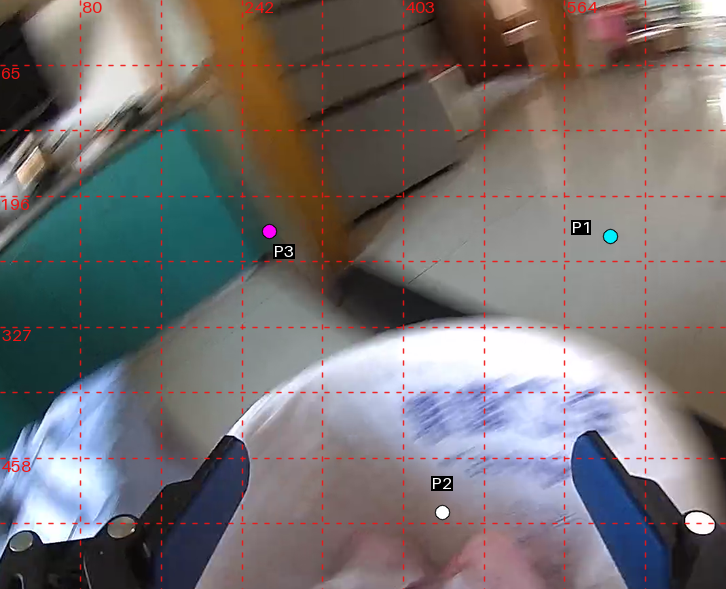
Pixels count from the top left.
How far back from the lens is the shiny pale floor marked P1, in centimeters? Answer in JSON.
{"answer_cm": 111.1}

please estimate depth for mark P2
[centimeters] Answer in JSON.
{"answer_cm": 31.3}

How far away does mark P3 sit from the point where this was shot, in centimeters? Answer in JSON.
{"answer_cm": 148.3}

